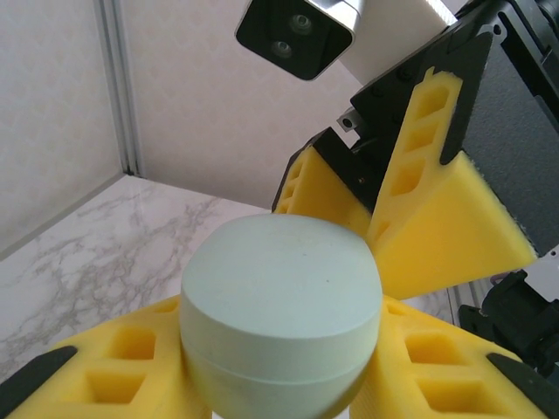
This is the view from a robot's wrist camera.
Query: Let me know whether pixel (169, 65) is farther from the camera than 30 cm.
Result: yes
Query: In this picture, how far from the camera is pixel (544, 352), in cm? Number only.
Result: 36.9
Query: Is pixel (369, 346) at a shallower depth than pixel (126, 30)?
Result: yes
